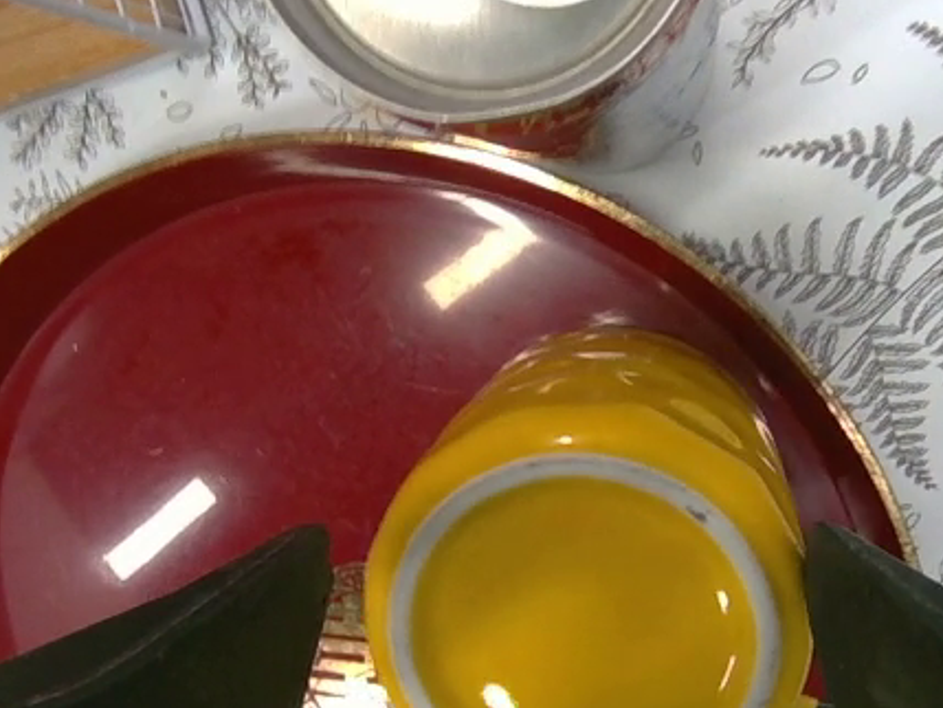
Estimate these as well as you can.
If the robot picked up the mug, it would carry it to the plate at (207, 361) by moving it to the left in the frame.
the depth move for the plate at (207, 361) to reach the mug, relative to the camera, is closer
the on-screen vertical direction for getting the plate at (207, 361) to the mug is down
